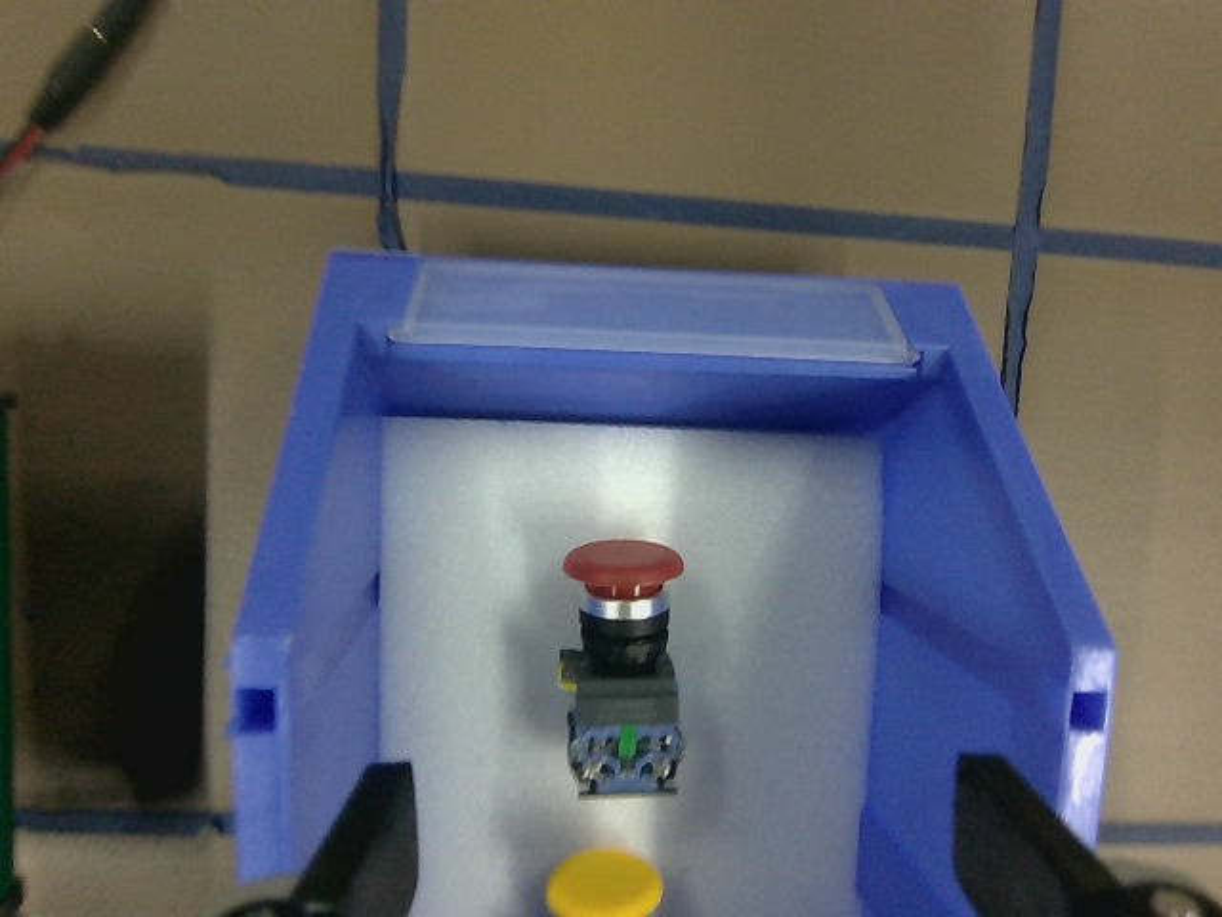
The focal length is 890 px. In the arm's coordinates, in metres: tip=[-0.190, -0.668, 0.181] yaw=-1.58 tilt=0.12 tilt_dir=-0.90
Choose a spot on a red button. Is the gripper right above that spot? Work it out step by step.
Red button: at (621, 658)
Where the gripper would land: (619, 635)
Gap right in the image ≈ 0.000 m
Gap up in the image ≈ -0.007 m
Image right, in the arm's axes = (cos(yaw), sin(yaw)) = (cos(-1.58), sin(-1.58)) = (-0.009, -1.000)
Image up, in the arm's axes = (-sin(yaw), cos(yaw)) = (1.000, -0.009)
Move = gap right · image right + gap up · image up = 0.000 · (-0.009, -1.000) + (-0.007) · (1.000, -0.009) = (-0.007, 0.000) m
Goal = tip + move = (-0.190, -0.668) + (-0.007, 0.000) = (-0.197, -0.668) m
Length of the move = √((-0.007)² + 0.000²) = 0.007 m
Lined up (within 0.02 m)? 0.007 < 0.02, so yes
